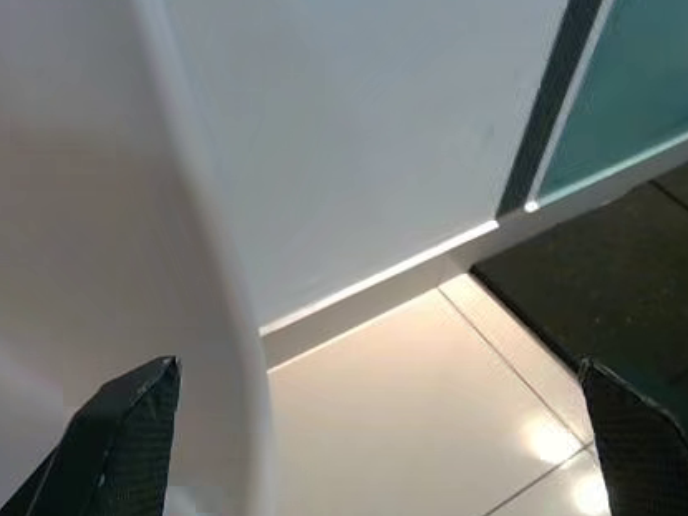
Prompt: Could you estimate how far the surface at 561,382 is from the camera? Answer in a sentence.
Response: The photo places the surface at 561,382 at a depth of 39.7 inches.

Prompt: Could you estimate how far the surface at 431,92 is from the camera? Answer in a sentence.
Response: The photo places the surface at 431,92 at a depth of 33.5 inches.

Prompt: Could you estimate how far the surface at 670,443 is from the camera? Answer in a sentence.
Response: The photo places the surface at 670,443 at a depth of 3.3 inches.

Prompt: Could you estimate how far the surface at 413,284 is from the camera? Answer in a sentence.
Response: The photo places the surface at 413,284 at a depth of 43.7 inches.

Prompt: Could you estimate how far the surface at 474,63 is from the camera? Answer in a sentence.
Response: The photo places the surface at 474,63 at a depth of 34.2 inches.

Prompt: Could you estimate how far the surface at 529,198 is from the camera? Answer in a sentence.
Response: The photo places the surface at 529,198 at a depth of 46.8 inches.

